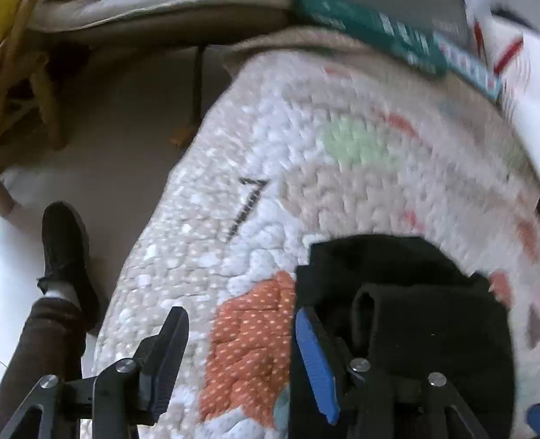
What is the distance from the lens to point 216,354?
0.14 m

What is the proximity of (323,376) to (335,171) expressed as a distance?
19.3cm

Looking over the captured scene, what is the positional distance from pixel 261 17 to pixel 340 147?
318 millimetres

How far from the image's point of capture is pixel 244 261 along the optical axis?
0.18 metres

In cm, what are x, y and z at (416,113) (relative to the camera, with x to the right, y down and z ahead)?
(24.8, -18.1, 38.1)

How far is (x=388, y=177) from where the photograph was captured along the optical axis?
0.26 m

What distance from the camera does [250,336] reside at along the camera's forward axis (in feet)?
0.49

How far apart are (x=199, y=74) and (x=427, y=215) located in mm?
565

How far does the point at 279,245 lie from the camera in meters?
0.19

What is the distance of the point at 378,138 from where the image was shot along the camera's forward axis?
28.9 centimetres

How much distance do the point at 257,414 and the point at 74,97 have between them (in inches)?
41.35

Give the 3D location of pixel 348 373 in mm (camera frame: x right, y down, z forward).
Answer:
(26, 46, 71)

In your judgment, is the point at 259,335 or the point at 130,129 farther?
the point at 130,129

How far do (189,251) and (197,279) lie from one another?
2.4cm

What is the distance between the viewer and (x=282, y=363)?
14.3 cm

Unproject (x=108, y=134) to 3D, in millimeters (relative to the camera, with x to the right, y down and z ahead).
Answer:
(-445, -250, 633)

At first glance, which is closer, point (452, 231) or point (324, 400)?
point (324, 400)

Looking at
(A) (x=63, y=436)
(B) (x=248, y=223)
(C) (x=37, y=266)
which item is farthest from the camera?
(C) (x=37, y=266)

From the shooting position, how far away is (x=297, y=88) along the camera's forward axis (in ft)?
1.01

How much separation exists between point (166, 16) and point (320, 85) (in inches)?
11.14

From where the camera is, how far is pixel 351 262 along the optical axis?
0.496 feet

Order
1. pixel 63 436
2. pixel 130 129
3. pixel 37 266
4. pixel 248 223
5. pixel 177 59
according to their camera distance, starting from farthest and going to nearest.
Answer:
1. pixel 177 59
2. pixel 130 129
3. pixel 37 266
4. pixel 248 223
5. pixel 63 436

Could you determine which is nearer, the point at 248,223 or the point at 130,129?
the point at 248,223
